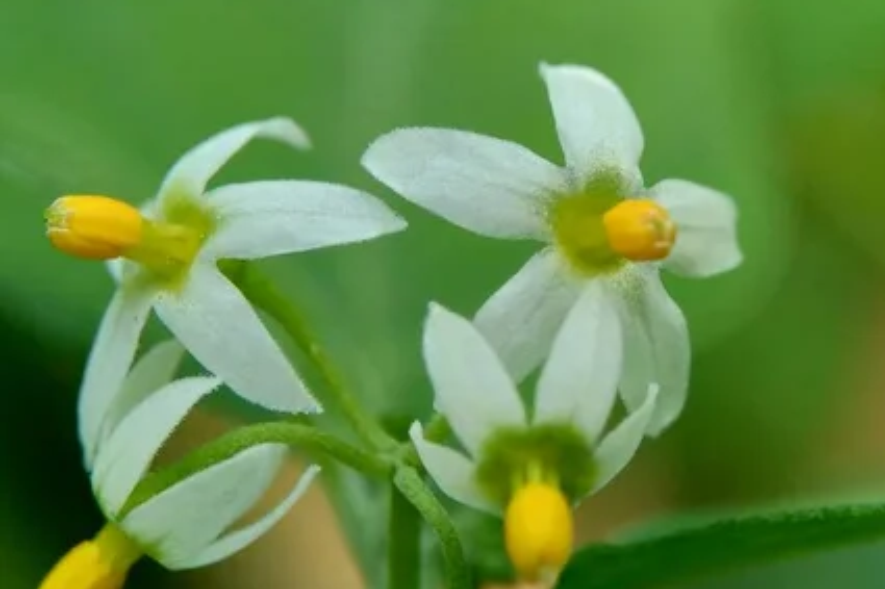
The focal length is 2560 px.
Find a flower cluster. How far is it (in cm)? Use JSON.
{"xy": [465, 361], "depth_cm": 5.2}
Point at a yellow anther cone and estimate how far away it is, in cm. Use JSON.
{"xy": [84, 585], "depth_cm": 5.4}
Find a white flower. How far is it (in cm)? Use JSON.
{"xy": [575, 227], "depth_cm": 5.5}
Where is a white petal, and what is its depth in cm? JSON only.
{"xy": [292, 219], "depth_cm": 5.4}
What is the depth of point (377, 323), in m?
0.070
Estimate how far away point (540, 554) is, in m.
0.052
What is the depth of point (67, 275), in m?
0.071
